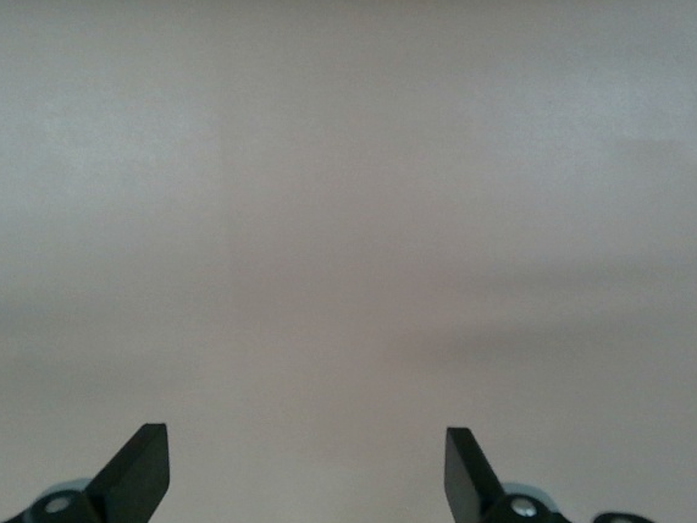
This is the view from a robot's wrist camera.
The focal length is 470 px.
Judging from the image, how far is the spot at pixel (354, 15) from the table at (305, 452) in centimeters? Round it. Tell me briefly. About 53 cm apart.
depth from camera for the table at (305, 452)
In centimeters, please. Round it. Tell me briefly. Roughly 60 cm.
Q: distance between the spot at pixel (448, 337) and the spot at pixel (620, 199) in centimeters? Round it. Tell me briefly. The distance is about 27 cm.
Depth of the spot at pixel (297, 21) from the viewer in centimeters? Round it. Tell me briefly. I'd estimate 53 cm.
